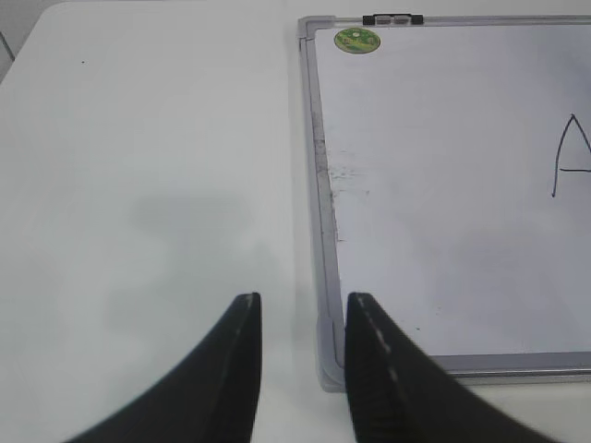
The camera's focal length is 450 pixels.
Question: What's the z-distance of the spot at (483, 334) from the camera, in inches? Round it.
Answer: Roughly 13 inches from the viewpoint.

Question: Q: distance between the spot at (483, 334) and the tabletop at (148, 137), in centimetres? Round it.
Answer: That's roughly 34 centimetres.

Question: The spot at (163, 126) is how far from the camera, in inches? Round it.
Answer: Roughly 18 inches from the viewpoint.

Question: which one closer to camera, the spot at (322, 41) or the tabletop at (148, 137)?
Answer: Closer: the tabletop at (148, 137)

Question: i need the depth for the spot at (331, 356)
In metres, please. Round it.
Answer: Looks like 0.31 metres.

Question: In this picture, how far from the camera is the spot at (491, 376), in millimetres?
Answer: Roughly 309 millimetres from the viewpoint.

